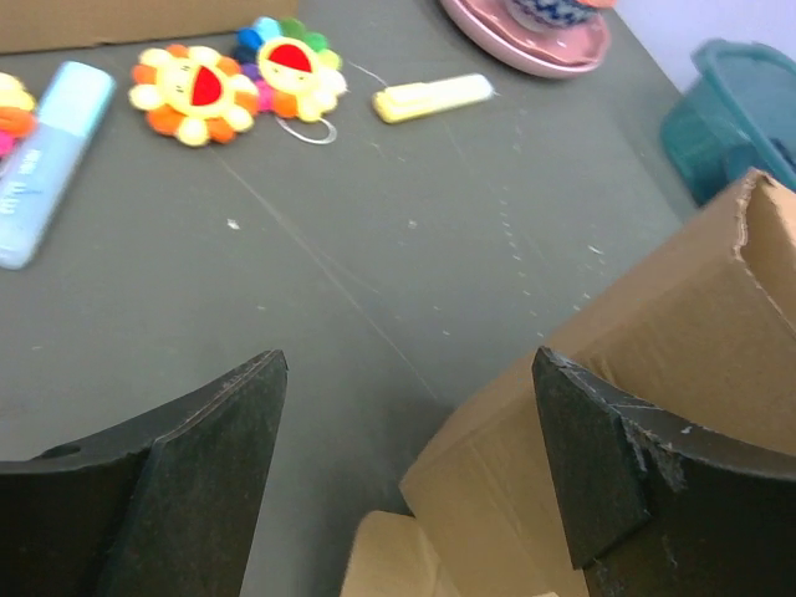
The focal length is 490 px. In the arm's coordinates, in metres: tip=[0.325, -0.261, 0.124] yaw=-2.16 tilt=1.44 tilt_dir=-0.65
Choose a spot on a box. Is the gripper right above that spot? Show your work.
Box: pixel (40, 24)
Going straight down, the gripper lands at: (318, 447)
Gap right in the picture: about -0.179 m
Gap up in the picture: about 0.193 m
Picture right, in the arm's axes = (cos(yaw), sin(yaw)) = (cos(-2.16), sin(-2.16)) = (-0.556, -0.831)
Picture up, in the arm's axes = (-sin(yaw), cos(yaw)) = (0.831, -0.556)
Move = gap right * picture right + gap up * picture up = -0.179 * (-0.556, -0.831) + 0.193 * (0.831, -0.556) = (0.260, 0.041) m
Target = tip + move = (0.325, -0.261) + (0.260, 0.041) = (0.585, -0.220) m
Length of the move = sqrt(0.260^2 + 0.041^2) = 0.263 m
Lined up (within 0.02 m)? 0.263 >= 0.02, so no
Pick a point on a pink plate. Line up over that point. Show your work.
Pink plate: pixel (570, 52)
Going straight down, the gripper lands at: (318, 447)
Gap right in the picture: about 0.198 m
Gap up in the picture: about 0.392 m
Picture right, in the arm's axes = (cos(yaw), sin(yaw)) = (cos(-2.16), sin(-2.16)) = (-0.556, -0.831)
Picture up, in the arm's axes = (-sin(yaw), cos(yaw)) = (0.831, -0.556)
Move = gap right * picture right + gap up * picture up = 0.198 * (-0.556, -0.831) + 0.392 * (0.831, -0.556) = (0.216, -0.382) m
Target = tip + move = (0.325, -0.261) + (0.216, -0.382) = (0.541, -0.643) m
Length of the move = sqrt(0.216^2 + (-0.382)^2) = 0.439 m
Lined up before the move (within 0.02 m)? 0.439 >= 0.02, so no
